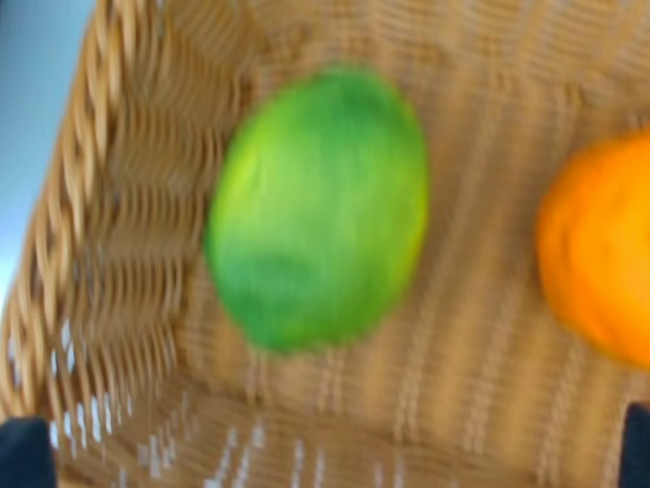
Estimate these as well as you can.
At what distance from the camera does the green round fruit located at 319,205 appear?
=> 19.2cm
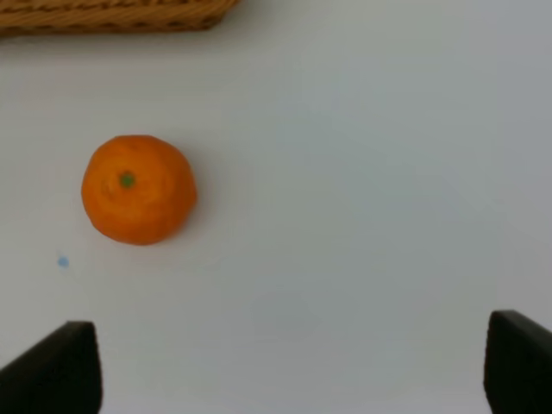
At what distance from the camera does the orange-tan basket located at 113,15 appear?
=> 35.4cm
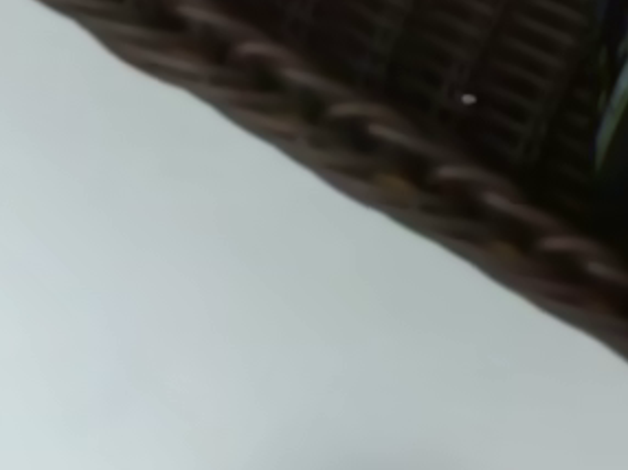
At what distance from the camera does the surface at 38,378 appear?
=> 31.8cm
